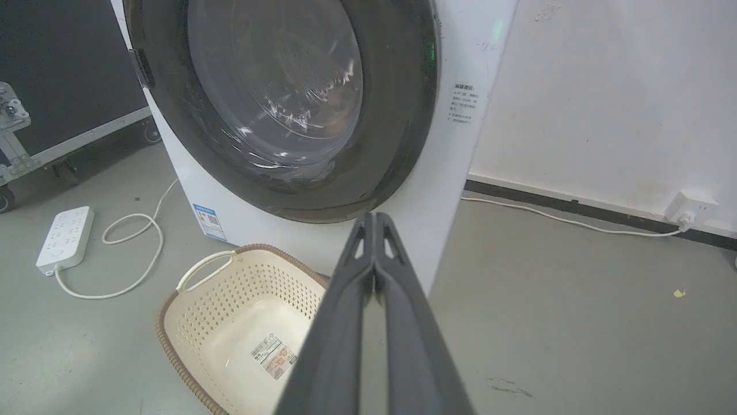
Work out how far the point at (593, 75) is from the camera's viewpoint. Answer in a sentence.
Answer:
The point at (593, 75) sits 69.7cm from the camera.
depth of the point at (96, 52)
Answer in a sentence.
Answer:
In camera coordinates, the point at (96, 52) has a depth of 90.4cm.
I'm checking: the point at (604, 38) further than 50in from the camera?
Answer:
No
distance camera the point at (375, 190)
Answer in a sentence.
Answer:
The z-distance from the camera to the point at (375, 190) is 41.0cm.
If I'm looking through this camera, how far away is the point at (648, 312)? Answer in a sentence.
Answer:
The range from the camera to the point at (648, 312) is 65.4cm.
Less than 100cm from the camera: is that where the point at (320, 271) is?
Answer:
Yes
